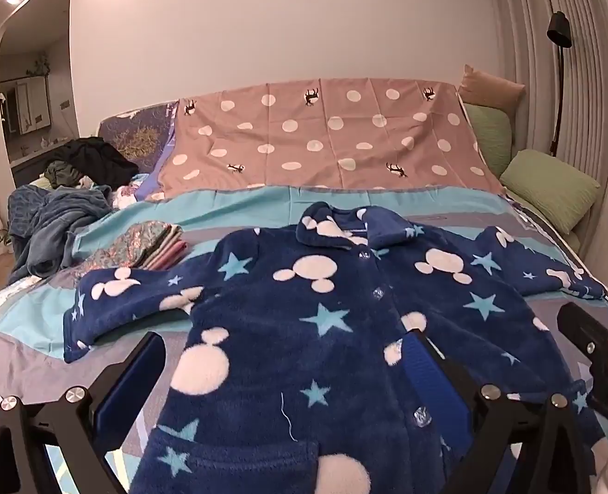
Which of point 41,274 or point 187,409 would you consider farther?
point 41,274

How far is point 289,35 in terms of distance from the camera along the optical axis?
1.17 meters

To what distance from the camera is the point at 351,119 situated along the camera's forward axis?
1.19 meters

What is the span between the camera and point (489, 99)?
115.8 cm

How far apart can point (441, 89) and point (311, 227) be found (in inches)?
50.85

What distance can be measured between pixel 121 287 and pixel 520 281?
1.969 feet

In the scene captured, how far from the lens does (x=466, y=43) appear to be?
1.14 m

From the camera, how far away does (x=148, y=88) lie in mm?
1259

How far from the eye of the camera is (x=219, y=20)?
112.1 centimetres

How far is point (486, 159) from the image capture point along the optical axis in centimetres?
119.3

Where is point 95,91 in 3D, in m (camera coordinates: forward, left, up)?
(1.247, 1.301, 1.007)

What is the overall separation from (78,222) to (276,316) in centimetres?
82.5

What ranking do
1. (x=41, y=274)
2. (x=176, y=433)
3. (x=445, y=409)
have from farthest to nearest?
(x=41, y=274) > (x=176, y=433) > (x=445, y=409)

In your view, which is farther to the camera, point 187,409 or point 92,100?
point 92,100

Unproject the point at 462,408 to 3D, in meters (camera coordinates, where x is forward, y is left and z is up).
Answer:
(0.063, -0.046, -0.045)

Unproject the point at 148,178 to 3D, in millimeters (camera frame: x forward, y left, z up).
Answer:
(1045, 643, 289)

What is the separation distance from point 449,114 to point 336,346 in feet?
4.47

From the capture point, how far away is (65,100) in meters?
2.21

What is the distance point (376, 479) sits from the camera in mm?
145

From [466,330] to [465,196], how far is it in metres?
0.71

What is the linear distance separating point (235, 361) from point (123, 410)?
0.19m

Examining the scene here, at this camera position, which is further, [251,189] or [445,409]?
[251,189]

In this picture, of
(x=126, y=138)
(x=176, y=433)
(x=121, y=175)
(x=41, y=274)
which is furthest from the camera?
(x=126, y=138)
